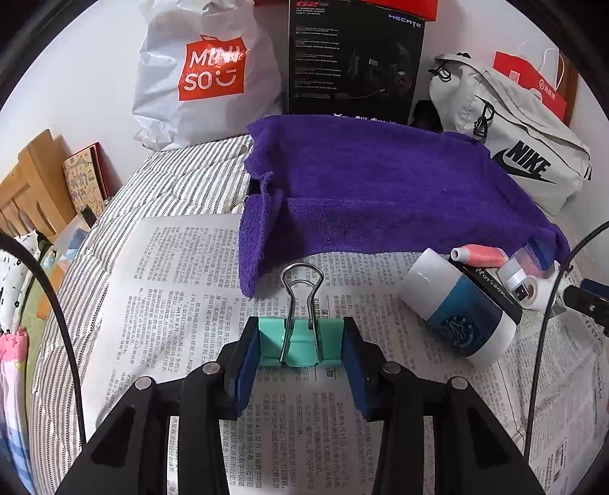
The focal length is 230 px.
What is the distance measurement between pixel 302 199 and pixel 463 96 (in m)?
0.356

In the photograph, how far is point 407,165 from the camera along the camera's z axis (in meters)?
0.246

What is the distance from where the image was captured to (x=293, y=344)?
0.344ft

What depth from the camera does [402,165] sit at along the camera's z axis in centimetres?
24.3

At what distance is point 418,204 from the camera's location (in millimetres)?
194

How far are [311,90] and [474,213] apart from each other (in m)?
0.286

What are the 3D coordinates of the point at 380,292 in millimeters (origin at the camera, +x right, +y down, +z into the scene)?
(50, 17, 141)

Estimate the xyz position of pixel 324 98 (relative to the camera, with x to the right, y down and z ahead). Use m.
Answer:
(0.037, -0.261, 0.296)

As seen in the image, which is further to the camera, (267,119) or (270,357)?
(267,119)

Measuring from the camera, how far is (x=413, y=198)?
200 mm

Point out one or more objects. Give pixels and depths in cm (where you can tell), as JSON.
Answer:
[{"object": "pink tube", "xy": [480, 256], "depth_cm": 13.1}, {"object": "white Miniso bag", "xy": [209, 72], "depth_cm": 19.3}, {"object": "newspaper", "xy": [183, 289], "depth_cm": 13.6}, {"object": "mint-green binder clip", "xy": [300, 341], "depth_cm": 10.5}, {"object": "black headset box", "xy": [354, 61]}, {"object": "black tube", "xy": [491, 289], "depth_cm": 12.7}]

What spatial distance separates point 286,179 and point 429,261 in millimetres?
145

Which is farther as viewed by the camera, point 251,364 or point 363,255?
point 363,255

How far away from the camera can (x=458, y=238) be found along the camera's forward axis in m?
0.145

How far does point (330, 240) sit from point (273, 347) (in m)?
0.078

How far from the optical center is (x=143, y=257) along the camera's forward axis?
0.493 feet

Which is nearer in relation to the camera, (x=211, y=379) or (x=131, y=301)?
(x=211, y=379)

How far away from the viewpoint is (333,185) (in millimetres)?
205
